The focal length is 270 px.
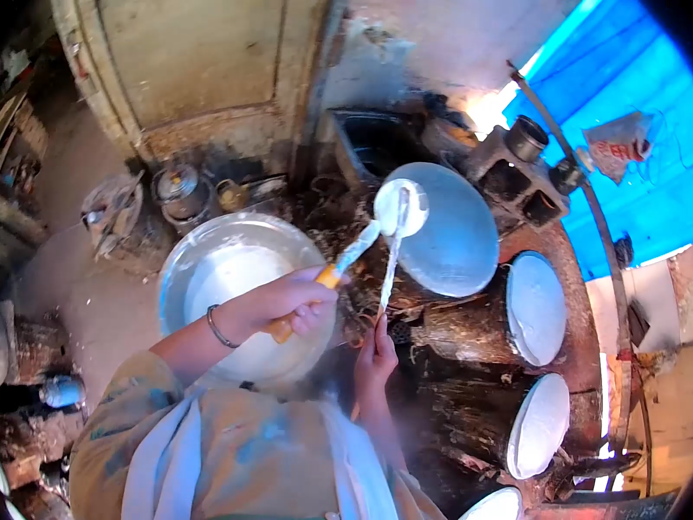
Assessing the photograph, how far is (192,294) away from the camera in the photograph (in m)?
0.716

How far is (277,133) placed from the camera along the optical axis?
1.071m

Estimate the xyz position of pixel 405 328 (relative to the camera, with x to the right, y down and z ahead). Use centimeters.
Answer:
(25.5, 29.1, 110.7)

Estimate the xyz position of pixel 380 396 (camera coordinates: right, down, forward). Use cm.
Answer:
(5.7, 22.3, 39.6)

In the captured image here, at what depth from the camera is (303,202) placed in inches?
53.18

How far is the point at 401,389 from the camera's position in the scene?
1.249 m

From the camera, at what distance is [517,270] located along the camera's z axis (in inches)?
26.81

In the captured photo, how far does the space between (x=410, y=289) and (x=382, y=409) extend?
12.34 inches

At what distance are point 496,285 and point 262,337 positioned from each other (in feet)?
2.402

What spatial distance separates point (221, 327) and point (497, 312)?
2.344ft

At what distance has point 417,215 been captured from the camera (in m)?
0.451

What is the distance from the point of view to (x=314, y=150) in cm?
124.5

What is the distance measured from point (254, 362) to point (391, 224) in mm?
597

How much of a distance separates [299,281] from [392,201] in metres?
0.215

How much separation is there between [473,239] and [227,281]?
0.720 m

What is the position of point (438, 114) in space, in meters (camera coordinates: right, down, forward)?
(0.403, -0.637, 0.989)

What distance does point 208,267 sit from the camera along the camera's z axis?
0.752 meters

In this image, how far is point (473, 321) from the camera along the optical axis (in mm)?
791
